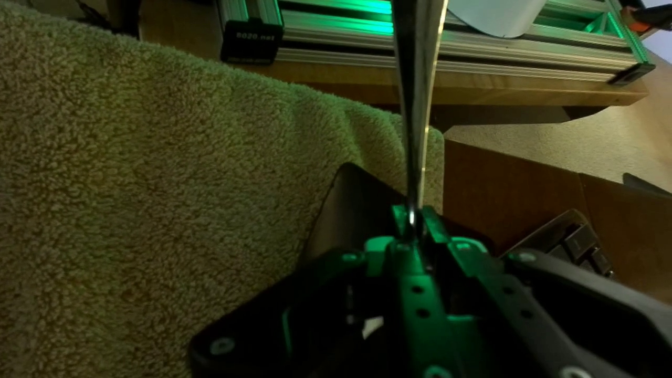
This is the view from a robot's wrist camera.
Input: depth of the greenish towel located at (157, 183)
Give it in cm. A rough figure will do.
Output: approx. 18 centimeters
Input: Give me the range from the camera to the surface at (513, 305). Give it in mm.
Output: approx. 92 millimeters
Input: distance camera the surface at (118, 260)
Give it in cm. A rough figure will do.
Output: approx. 16 centimeters
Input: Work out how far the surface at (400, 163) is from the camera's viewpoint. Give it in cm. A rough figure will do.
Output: approx. 23 centimeters
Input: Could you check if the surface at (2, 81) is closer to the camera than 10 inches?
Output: yes
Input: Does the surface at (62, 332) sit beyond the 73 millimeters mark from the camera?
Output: yes
